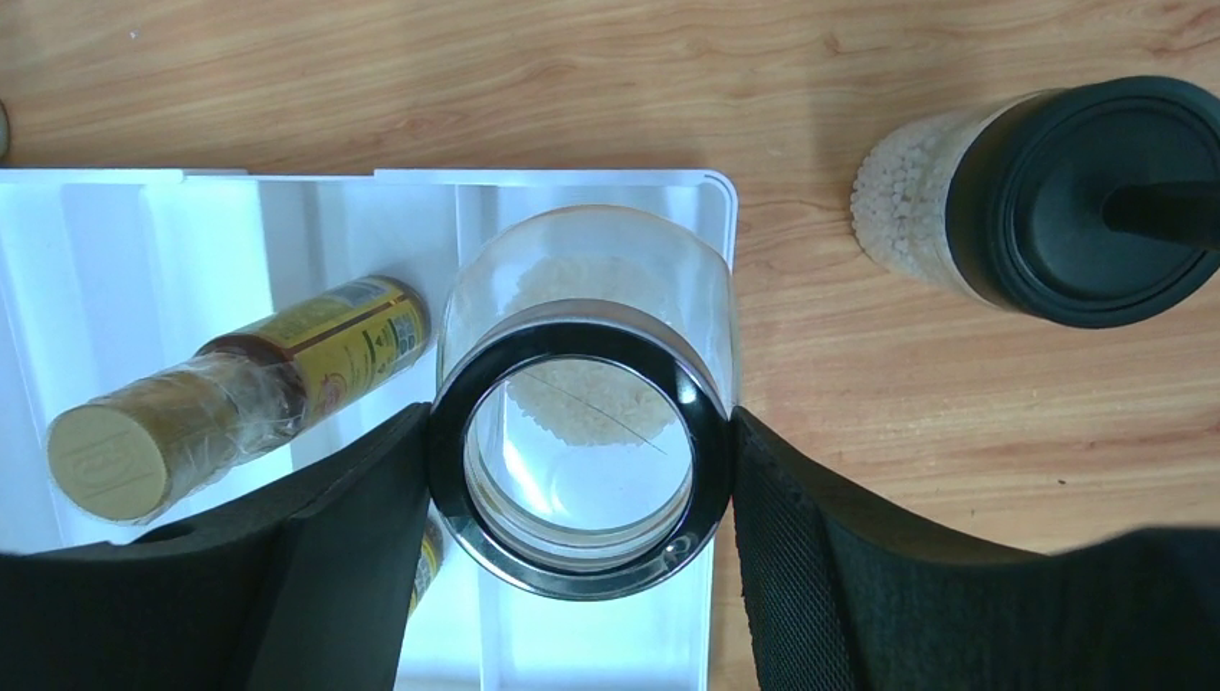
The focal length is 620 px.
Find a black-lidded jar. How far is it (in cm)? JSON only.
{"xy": [989, 180], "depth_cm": 15.8}
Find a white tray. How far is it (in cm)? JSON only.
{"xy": [154, 255], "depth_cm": 28.3}
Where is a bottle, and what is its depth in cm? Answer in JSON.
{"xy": [154, 438], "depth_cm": 13.4}
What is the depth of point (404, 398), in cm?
29.1
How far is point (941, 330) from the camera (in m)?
0.270
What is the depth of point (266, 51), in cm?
26.1
